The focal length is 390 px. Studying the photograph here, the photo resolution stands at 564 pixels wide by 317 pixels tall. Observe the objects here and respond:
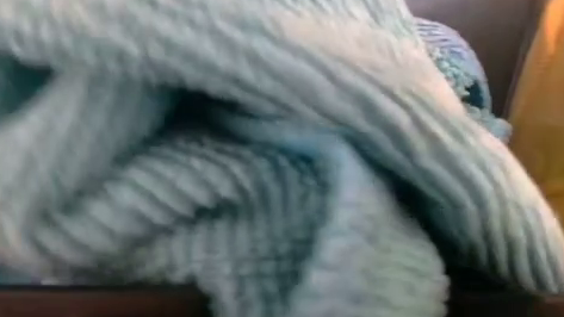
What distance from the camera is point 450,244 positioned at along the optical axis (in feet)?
0.20

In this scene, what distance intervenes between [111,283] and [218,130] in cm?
3.0

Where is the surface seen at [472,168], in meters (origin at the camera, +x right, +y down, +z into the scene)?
(0.028, 0.001, 0.059)

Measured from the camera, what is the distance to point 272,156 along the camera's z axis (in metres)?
0.06

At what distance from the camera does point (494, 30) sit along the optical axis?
0.16m

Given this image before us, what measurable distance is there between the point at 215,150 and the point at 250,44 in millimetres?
18

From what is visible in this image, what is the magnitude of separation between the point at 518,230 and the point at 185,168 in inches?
2.04

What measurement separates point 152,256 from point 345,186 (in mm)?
32

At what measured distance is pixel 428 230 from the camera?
0.06 metres

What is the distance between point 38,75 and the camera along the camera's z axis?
58mm

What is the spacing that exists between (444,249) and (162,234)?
45mm

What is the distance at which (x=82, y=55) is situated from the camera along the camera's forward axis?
0.177 ft

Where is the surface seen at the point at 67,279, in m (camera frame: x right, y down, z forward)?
(-0.034, 0.019, 0.060)

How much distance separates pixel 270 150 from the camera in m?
0.06

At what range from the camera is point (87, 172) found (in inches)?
2.30

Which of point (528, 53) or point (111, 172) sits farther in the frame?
point (528, 53)

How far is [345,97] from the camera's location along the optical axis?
57 millimetres

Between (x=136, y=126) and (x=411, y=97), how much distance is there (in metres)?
0.04

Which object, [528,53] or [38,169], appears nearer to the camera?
[38,169]

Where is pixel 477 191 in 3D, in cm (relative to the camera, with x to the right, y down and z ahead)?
(2.9, 0.5, 5.9)
